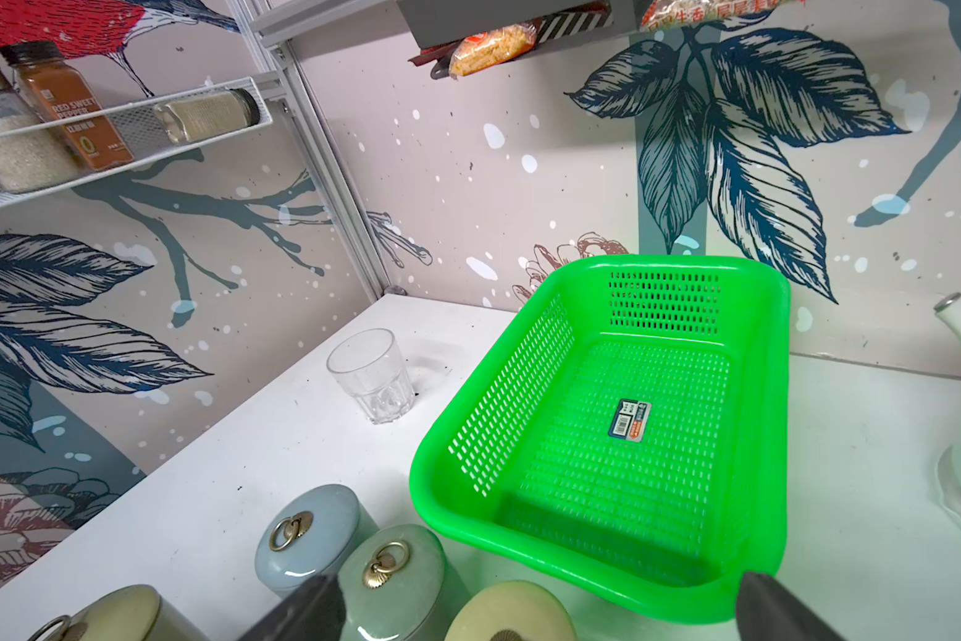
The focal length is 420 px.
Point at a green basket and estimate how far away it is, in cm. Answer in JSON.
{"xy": [651, 522], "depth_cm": 35.6}
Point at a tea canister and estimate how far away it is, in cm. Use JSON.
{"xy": [404, 588], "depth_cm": 26.3}
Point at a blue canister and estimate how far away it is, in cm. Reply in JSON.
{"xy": [321, 526], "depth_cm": 31.2}
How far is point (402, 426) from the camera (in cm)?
51.9
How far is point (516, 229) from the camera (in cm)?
63.9
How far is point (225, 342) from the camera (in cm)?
65.9
